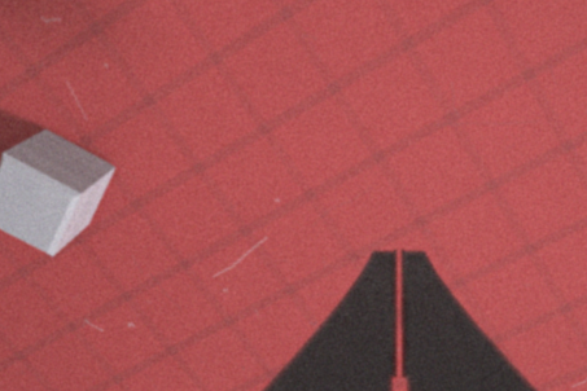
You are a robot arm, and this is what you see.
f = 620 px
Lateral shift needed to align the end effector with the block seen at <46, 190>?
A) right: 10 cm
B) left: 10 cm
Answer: B)
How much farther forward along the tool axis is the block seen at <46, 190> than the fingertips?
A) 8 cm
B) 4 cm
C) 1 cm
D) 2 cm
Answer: B)
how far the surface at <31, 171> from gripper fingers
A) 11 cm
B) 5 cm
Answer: A)
